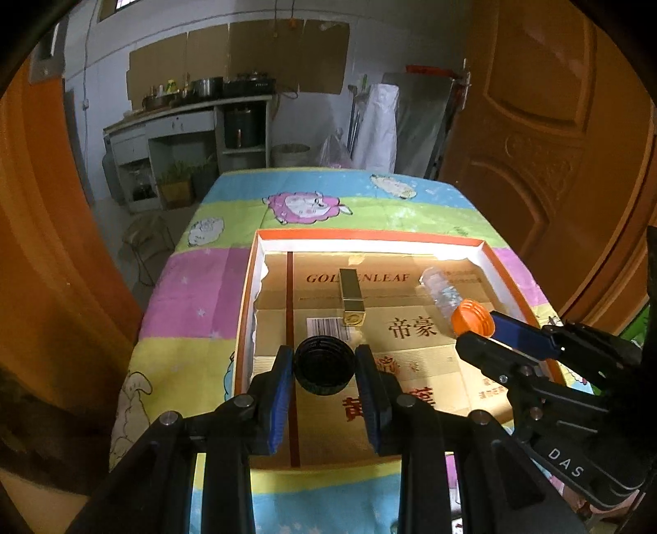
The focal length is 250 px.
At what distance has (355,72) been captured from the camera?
1413 mm

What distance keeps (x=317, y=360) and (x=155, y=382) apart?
0.486 feet

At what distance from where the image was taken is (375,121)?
3.720 ft

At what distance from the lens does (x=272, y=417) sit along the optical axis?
0.237 feet

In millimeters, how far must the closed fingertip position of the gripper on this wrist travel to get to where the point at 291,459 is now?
86

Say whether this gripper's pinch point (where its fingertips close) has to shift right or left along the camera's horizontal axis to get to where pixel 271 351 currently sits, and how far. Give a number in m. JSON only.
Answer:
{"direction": "left", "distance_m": 0.043}

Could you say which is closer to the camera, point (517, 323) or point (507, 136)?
point (517, 323)

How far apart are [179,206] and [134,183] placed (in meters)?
0.47

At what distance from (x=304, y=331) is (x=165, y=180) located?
1.83 m

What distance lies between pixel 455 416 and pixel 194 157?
2063 mm

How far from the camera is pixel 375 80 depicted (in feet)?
4.82

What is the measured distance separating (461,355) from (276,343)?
139 mm

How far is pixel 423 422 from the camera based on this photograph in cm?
6.6

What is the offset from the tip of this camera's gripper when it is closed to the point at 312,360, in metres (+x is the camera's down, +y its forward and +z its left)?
(0.001, -0.009, 0.006)

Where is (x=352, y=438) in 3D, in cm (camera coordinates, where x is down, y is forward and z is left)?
(10.8, 15.5, -1.9)

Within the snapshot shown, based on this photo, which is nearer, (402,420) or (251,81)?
(402,420)

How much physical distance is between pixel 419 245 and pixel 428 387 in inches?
6.88

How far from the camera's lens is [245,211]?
1.144 feet

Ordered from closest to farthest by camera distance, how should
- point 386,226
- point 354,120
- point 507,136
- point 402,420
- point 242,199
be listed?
point 402,420, point 386,226, point 242,199, point 507,136, point 354,120

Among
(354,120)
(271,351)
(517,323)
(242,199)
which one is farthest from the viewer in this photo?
(354,120)

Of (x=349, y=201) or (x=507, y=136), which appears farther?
(x=507, y=136)

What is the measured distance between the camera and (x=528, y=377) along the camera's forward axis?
0.270 feet

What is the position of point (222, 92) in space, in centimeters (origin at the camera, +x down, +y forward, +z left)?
(-116.6, 107.8, 61.8)

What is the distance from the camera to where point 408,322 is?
22.5 cm

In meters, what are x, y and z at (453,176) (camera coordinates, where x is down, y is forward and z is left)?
(-0.471, 0.905, -0.548)

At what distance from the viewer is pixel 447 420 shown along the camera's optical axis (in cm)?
7.0

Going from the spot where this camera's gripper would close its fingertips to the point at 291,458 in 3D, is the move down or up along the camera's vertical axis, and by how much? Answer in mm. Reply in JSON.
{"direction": "down", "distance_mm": 82}
